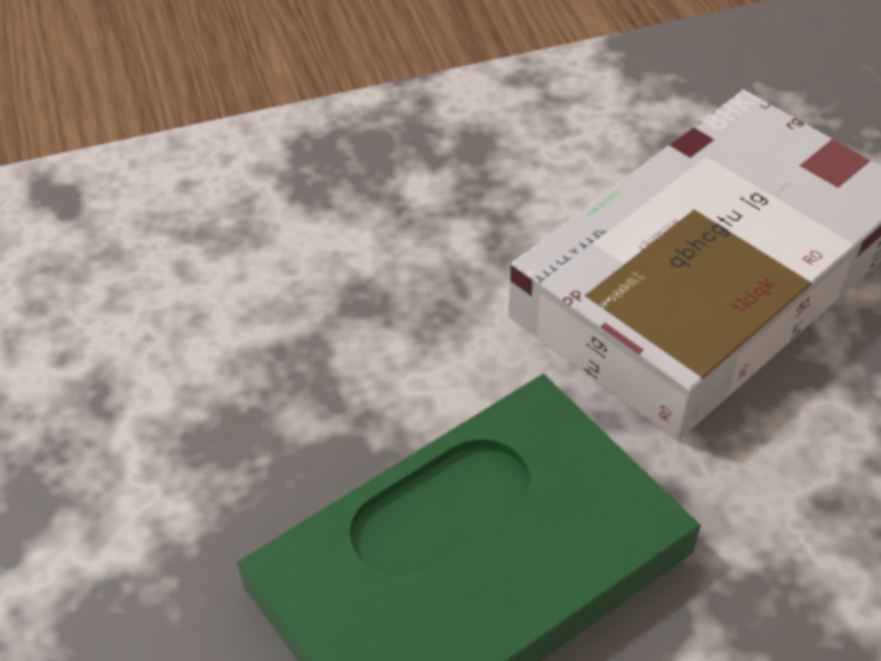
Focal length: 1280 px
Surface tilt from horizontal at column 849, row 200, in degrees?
0°.
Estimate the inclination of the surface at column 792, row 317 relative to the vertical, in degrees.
0°.
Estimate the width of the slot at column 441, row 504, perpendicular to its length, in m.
0.032m.
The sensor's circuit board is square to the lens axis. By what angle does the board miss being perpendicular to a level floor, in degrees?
50°.
